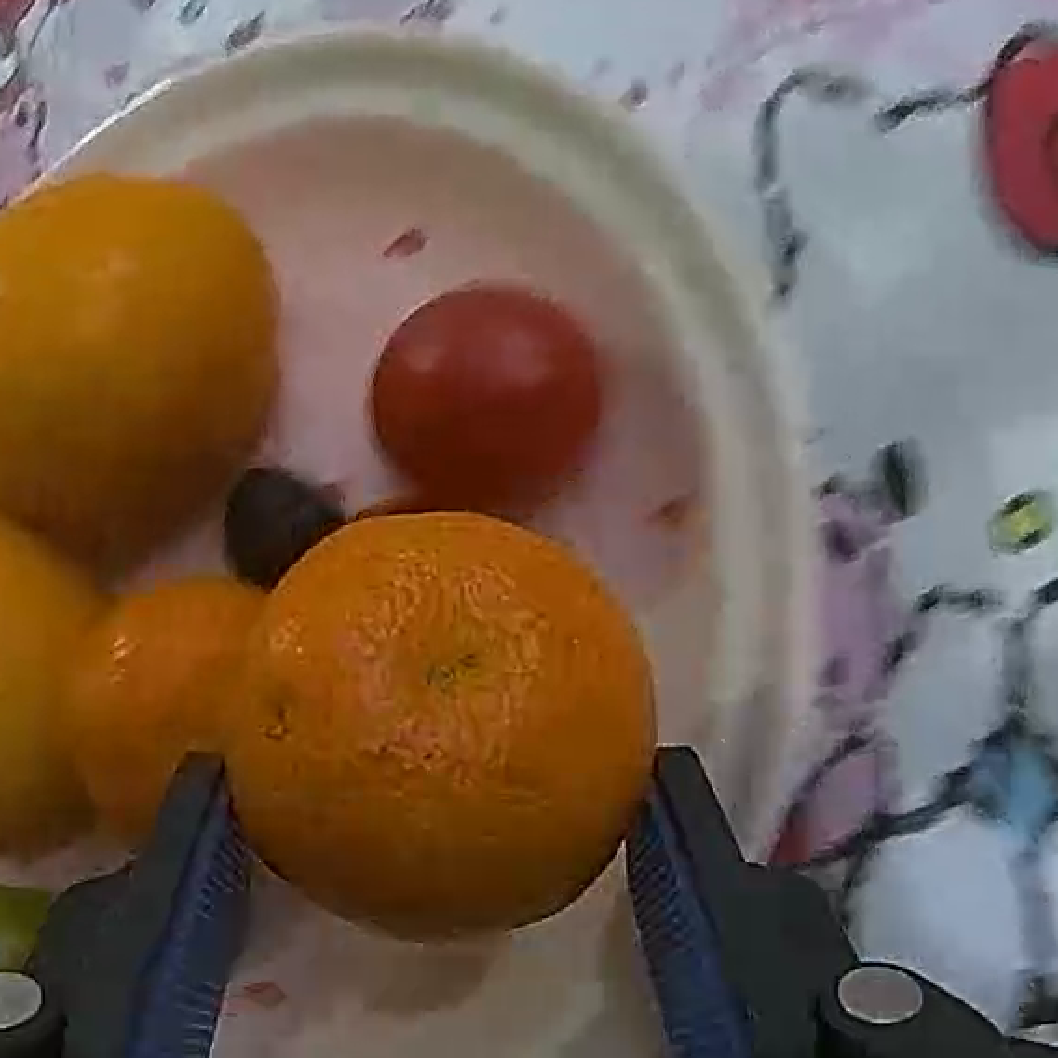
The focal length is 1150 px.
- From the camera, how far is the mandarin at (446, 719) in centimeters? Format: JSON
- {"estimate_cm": 10.2}
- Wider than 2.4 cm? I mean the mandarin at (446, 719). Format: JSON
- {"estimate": true}
